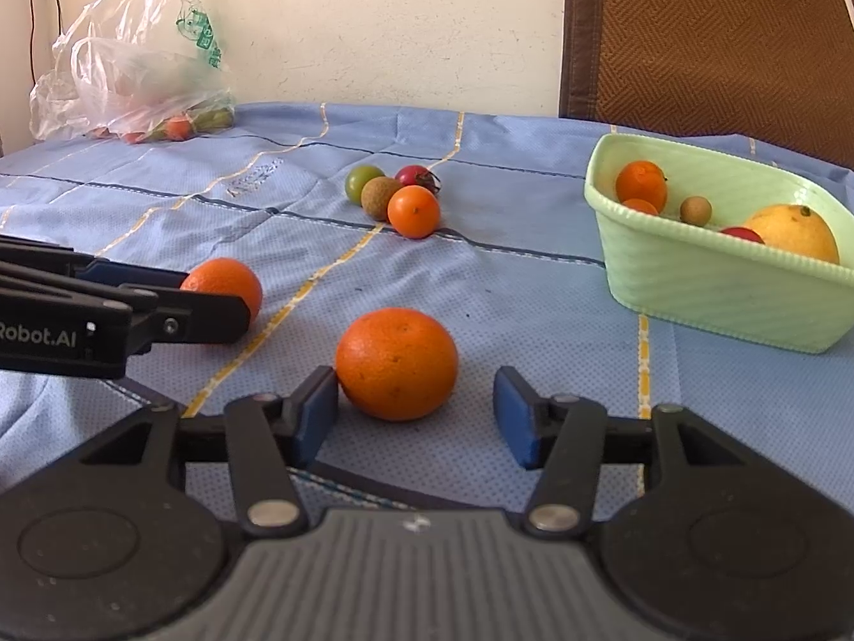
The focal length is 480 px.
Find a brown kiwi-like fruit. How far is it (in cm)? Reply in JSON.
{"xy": [379, 190], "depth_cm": 28.2}
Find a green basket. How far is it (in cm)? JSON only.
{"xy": [698, 277], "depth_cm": 17.4}
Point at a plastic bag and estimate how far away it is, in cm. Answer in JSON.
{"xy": [138, 72], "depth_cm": 45.4}
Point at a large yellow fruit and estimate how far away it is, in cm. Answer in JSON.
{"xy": [794, 228], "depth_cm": 16.7}
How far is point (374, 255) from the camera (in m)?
0.253
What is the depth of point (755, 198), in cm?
27.1
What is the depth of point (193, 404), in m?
0.158
